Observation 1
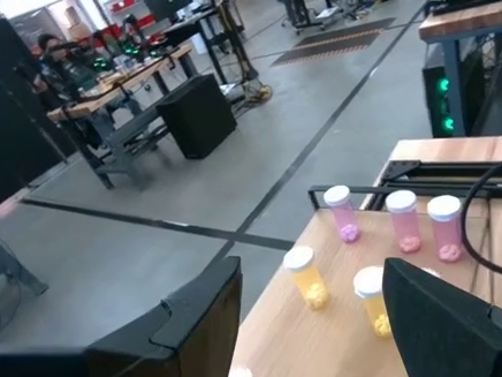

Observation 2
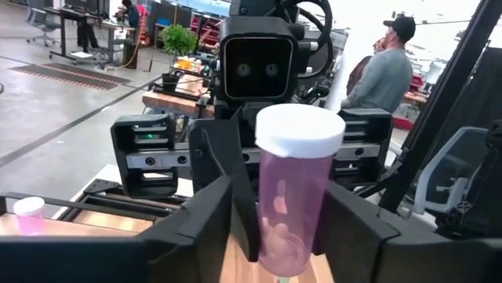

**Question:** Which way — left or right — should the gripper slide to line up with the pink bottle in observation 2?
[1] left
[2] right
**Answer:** 1

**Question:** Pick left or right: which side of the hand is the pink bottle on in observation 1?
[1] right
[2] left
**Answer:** 1

